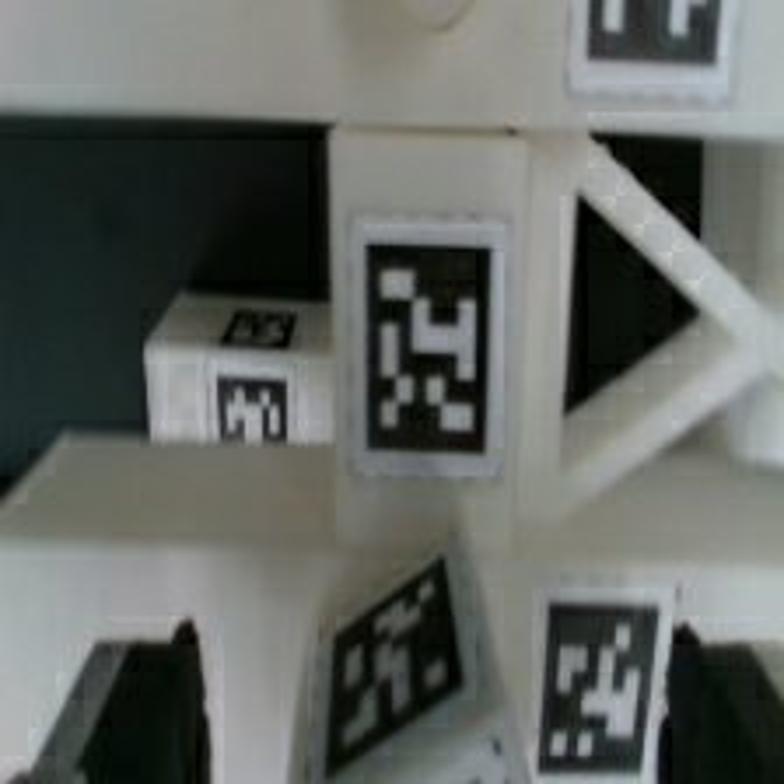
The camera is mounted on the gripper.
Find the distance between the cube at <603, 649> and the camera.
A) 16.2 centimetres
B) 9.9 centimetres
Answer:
B) 9.9 centimetres
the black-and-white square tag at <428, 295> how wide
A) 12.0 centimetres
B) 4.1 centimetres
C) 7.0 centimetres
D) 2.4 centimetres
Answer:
D) 2.4 centimetres
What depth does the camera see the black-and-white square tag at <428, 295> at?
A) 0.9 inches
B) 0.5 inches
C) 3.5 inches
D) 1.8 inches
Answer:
C) 3.5 inches
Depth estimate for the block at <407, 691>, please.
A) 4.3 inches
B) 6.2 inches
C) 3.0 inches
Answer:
C) 3.0 inches
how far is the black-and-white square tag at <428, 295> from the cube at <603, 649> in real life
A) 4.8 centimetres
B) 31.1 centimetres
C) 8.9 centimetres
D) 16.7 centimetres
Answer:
A) 4.8 centimetres
